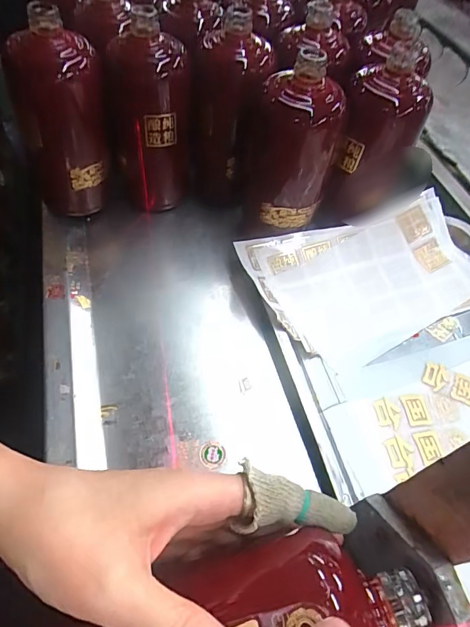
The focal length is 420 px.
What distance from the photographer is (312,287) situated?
42.9 cm

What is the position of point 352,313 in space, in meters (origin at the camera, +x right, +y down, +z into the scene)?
(0.118, 0.000, 0.422)

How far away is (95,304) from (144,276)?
57mm

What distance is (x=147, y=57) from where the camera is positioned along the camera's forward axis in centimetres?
38.4

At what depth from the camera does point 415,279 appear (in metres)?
0.450

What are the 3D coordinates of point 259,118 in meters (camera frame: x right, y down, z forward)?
(0.024, -0.187, 0.403)

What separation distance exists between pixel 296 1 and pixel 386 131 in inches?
11.11

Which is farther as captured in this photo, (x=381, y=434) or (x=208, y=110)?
(x=208, y=110)

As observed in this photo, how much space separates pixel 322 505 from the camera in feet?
0.704

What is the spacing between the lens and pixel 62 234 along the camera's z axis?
1.524 ft

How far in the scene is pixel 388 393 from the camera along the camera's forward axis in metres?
0.377

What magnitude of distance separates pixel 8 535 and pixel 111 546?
4.1 cm

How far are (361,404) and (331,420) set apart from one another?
0.032 metres

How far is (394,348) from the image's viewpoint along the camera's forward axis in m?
0.407

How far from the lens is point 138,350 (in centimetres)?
38.5

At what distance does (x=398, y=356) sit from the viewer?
402mm

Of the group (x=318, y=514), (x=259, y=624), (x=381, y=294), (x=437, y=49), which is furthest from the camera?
(x=437, y=49)

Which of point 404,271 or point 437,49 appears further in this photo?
point 437,49

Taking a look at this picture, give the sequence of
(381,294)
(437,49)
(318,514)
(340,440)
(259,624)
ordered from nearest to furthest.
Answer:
1. (259,624)
2. (318,514)
3. (340,440)
4. (381,294)
5. (437,49)

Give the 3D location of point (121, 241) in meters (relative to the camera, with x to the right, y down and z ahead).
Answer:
(-0.130, -0.082, 0.480)

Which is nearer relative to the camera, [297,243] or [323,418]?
[323,418]

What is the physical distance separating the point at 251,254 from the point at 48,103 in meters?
0.234

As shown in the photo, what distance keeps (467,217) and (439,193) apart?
4.1cm
